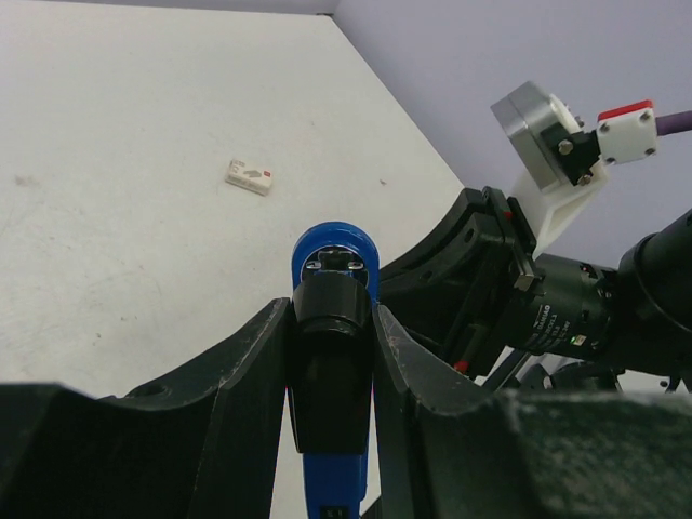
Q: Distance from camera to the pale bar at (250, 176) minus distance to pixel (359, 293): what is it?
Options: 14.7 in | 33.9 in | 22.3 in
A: 14.7 in
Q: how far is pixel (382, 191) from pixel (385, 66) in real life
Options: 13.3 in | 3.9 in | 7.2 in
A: 13.3 in
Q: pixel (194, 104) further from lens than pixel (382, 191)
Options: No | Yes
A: No
